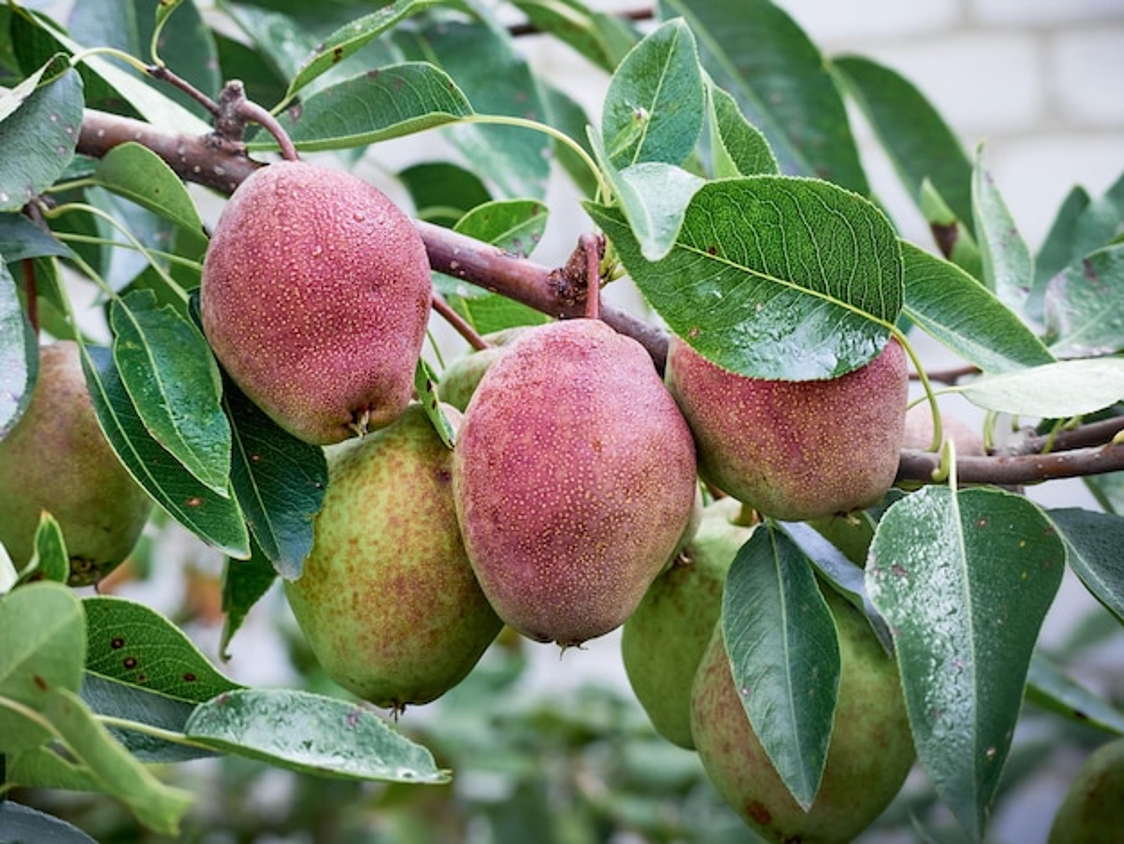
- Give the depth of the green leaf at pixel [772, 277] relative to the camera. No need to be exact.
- 571 millimeters
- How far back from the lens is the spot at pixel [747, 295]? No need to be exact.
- 568 millimeters
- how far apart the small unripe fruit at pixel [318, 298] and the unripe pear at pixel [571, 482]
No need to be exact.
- 78 millimeters
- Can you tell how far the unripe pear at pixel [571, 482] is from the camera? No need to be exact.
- 545 millimeters
